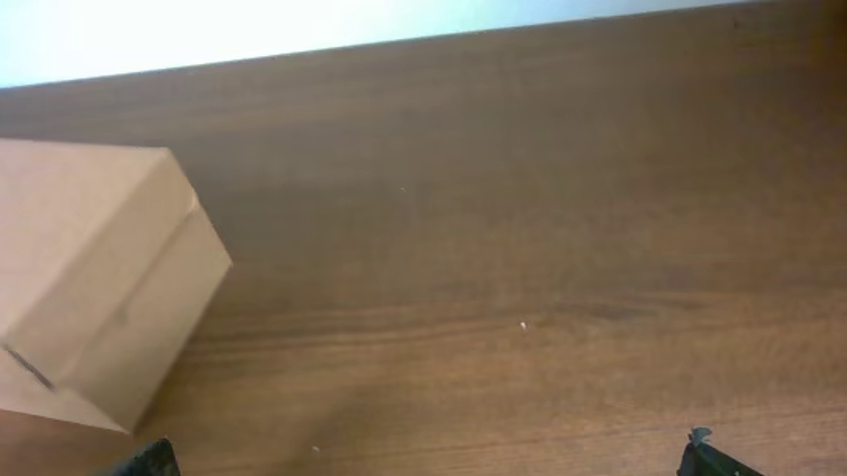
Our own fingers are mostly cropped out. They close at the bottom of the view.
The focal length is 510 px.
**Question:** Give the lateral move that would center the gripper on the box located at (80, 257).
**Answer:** Left 0.167 meters.

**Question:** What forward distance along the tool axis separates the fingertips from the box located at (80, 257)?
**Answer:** 0.150 meters.

